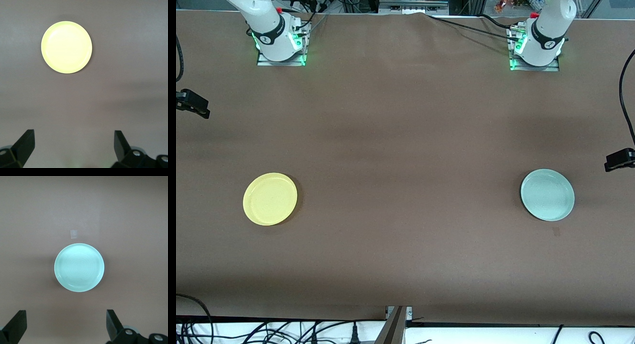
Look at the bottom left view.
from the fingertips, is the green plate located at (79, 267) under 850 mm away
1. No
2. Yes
2. Yes
